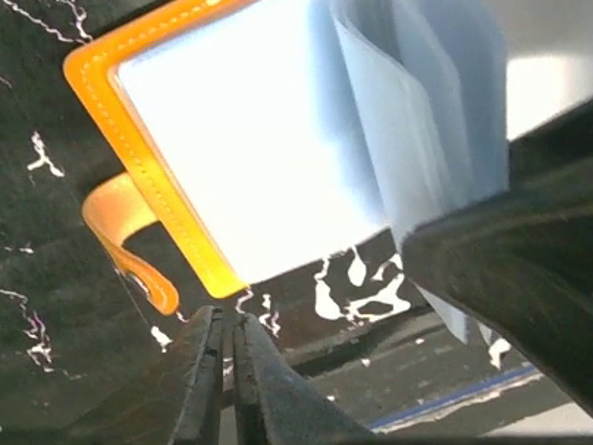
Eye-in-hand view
Q: The point at <336, 378> — depth, in inches? Leave out the unit.
A: 12.0
Q: The point at <118, 53> — depth, in inches? Leave out the unit.
A: 6.2
Q: The point at <564, 247> — depth, in inches? Leave out the unit.
A: 4.7
